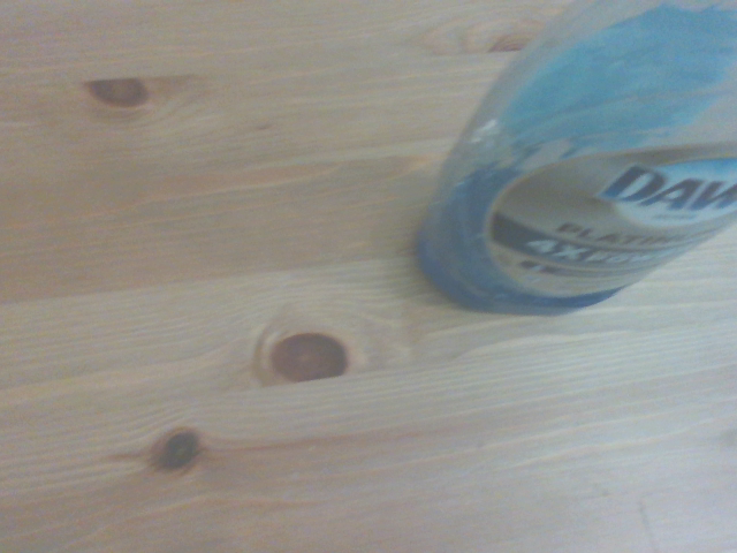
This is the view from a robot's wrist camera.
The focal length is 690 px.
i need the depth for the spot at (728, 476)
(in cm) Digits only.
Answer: 29.5
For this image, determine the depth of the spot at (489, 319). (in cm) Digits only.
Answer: 29.8
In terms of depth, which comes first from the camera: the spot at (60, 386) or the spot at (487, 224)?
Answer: spot at (487, 224)
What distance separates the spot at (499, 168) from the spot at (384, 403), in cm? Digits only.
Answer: 11.9
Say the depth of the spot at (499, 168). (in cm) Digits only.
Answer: 20.1
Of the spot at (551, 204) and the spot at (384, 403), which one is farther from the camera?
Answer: spot at (384, 403)
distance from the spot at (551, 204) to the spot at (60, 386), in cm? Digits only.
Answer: 19.2
